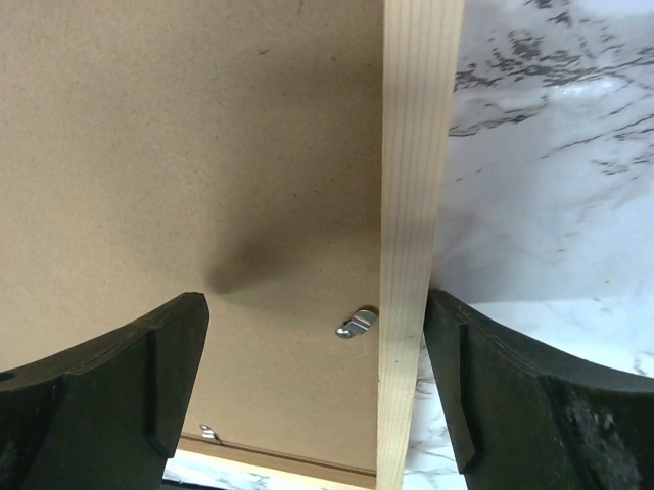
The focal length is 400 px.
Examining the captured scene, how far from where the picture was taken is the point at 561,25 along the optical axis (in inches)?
3.49

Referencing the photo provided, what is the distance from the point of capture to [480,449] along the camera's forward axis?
3.74 inches

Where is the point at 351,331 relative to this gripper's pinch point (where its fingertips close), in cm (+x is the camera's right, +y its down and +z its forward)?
(1.5, 1.5, 1.4)

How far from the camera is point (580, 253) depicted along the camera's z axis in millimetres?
125

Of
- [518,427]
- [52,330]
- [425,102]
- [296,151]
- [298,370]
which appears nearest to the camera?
[518,427]

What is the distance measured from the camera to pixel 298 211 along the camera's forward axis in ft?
0.44

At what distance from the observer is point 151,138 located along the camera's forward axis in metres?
0.13

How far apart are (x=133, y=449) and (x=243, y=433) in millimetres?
161

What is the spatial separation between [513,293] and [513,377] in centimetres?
7.2

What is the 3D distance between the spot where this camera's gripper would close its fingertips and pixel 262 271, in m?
0.02

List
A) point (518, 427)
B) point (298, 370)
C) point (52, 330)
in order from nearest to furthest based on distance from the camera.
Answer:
1. point (518, 427)
2. point (298, 370)
3. point (52, 330)

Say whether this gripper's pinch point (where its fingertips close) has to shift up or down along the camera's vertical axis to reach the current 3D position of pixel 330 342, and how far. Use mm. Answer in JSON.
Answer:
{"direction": "down", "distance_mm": 21}

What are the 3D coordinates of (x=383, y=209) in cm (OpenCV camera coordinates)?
(1.5, -1.1, 11.4)

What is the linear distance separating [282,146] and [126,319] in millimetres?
128

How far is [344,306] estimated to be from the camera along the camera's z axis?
156 mm

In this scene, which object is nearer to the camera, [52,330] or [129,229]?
[129,229]

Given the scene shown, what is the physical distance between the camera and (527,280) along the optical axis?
136 millimetres

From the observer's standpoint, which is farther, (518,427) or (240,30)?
(240,30)

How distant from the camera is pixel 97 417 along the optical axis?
7.9 cm

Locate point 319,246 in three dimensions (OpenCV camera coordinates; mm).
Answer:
(-4, 0, 140)

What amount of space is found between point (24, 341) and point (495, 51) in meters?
0.27

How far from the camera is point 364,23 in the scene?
9.6 centimetres

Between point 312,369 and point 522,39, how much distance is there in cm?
15.0

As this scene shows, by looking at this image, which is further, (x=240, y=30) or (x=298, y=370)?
(x=298, y=370)

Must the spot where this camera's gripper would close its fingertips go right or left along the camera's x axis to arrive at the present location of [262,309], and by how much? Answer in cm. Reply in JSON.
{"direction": "left", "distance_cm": 2.2}

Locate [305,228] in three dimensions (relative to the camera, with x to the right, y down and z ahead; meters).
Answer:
(-0.008, -0.006, 0.137)
